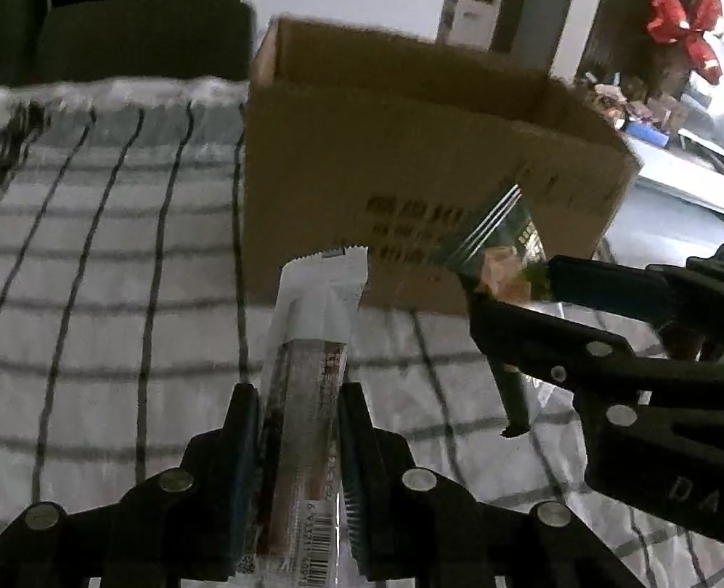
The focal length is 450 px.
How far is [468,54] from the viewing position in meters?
0.30

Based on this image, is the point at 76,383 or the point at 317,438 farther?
the point at 76,383

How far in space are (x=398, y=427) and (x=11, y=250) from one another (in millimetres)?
317

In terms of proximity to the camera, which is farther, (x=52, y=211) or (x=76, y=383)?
(x=52, y=211)

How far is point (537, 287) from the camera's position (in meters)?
0.16

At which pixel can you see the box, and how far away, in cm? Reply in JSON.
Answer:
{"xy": [418, 197], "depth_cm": 23.5}

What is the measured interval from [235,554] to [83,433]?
18.8 cm

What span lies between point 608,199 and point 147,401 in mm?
295

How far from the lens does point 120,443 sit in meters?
0.20

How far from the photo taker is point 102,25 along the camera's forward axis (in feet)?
1.64

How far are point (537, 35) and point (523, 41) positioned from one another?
0.19 metres

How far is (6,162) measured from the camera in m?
0.34

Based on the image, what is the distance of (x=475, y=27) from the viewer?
2.91 metres

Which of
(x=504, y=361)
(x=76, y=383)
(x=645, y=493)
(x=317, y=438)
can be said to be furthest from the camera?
(x=76, y=383)

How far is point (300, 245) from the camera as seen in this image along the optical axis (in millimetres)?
259

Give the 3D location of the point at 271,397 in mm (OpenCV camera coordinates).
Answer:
(-24, 28, 117)

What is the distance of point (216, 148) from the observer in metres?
0.41

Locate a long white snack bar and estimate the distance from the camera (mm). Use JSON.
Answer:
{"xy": [309, 386], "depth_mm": 116}

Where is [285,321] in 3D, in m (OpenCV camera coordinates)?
(-0.022, 0.008, 0.130)
